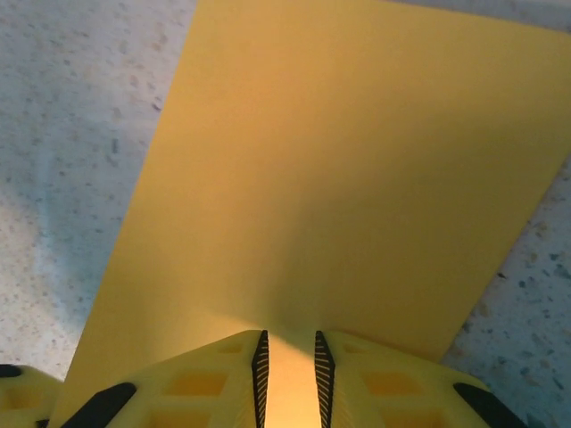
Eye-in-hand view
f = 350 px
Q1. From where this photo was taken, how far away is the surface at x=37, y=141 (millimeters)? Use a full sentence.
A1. Measured from the camera, the surface at x=37, y=141 is 158 mm away.

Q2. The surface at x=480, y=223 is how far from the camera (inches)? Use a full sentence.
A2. The distance from the camera to the surface at x=480, y=223 is 2.8 in.

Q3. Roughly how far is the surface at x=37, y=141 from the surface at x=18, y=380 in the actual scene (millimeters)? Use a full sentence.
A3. The distance from the surface at x=37, y=141 to the surface at x=18, y=380 is 102 mm.

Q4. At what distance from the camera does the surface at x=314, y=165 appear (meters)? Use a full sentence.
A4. The depth of the surface at x=314, y=165 is 0.088 m.

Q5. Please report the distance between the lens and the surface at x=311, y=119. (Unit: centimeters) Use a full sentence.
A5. From where the picture was taken, the surface at x=311, y=119 is about 8.6 cm away.

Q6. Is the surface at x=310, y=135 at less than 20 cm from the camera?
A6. Yes.

